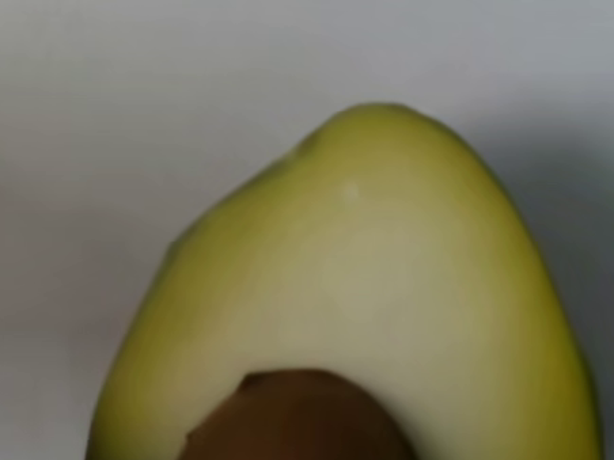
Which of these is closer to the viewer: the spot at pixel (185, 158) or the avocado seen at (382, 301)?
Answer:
the avocado seen at (382, 301)
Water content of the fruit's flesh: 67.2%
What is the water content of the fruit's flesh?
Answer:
67.2%
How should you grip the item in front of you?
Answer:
Gently, by the skin side, without squeezing.
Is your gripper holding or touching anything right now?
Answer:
No gripper fingers are visible, and nothing can be seen being held or touched.
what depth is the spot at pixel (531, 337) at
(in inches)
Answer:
4.0 inches
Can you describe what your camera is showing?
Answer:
A close-up of a halved avocado with its brown pit still in place, set against a plain pale grey background.
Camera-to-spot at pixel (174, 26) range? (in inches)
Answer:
4.9 inches
